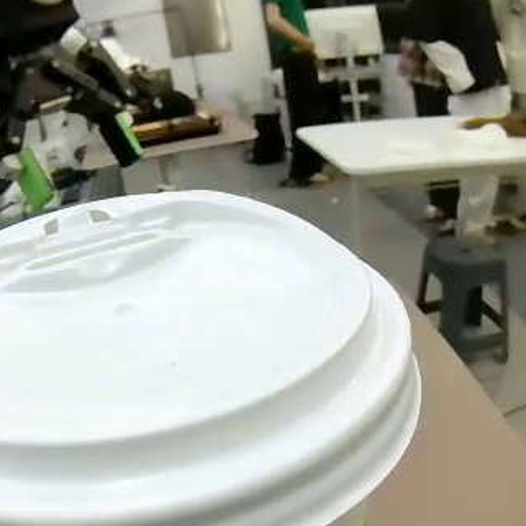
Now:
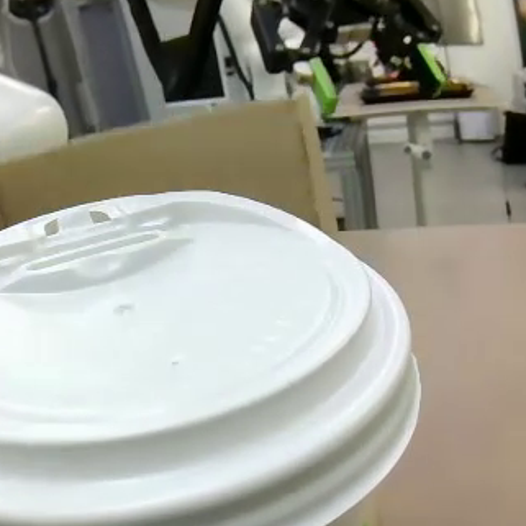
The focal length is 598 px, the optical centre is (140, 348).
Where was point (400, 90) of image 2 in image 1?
[149, 134]
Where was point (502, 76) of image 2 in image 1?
[251, 79]
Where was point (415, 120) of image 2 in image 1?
[166, 161]
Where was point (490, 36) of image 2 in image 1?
[239, 42]
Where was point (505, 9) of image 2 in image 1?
[254, 16]
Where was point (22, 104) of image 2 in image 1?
out of view
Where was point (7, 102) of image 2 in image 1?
out of view
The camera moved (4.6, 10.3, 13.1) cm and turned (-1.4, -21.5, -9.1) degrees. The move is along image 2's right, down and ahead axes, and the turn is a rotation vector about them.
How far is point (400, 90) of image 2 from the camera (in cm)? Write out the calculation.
Match in image 1: (149, 134)
Lens distortion: too large to triangulate
Estimated depth ≈ 172.4 cm
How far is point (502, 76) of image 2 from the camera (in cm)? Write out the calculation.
Match in image 1: (251, 79)
Lens distortion: too large to triangulate
Estimated depth ≈ 484.5 cm
